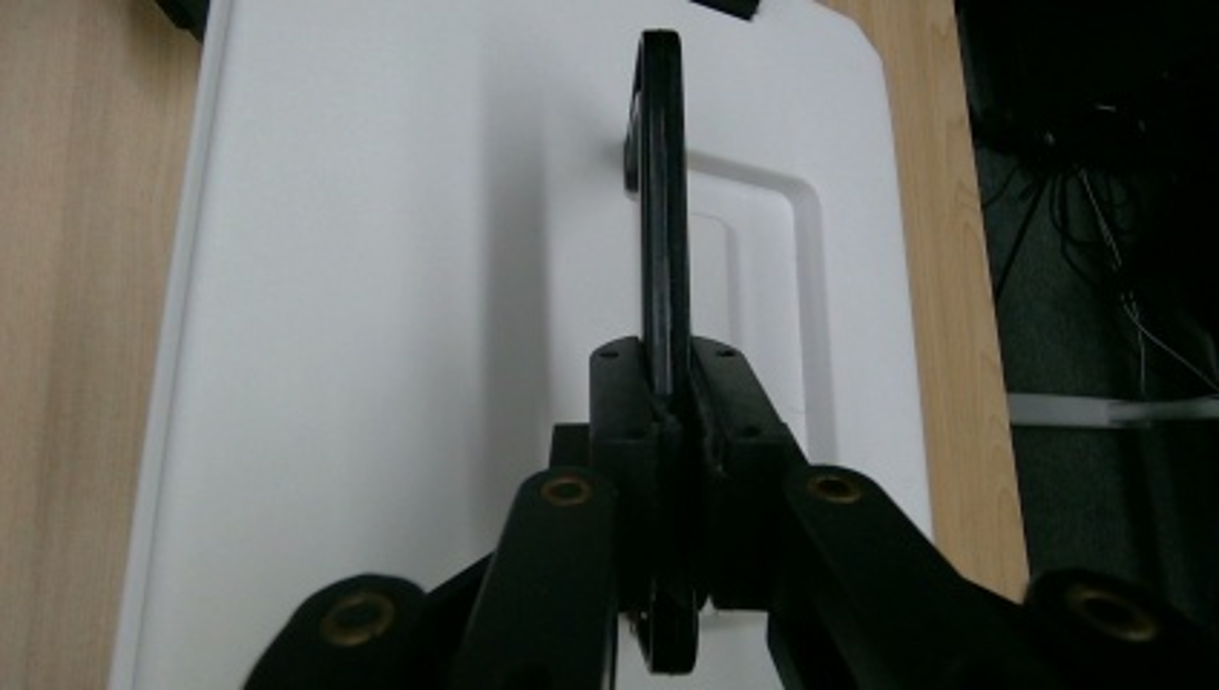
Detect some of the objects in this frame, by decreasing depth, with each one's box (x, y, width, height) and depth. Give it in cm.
1. black cable: [1092, 170, 46, 43], 142.1 cm
2. black cable: [1049, 172, 55, 78], 137.0 cm

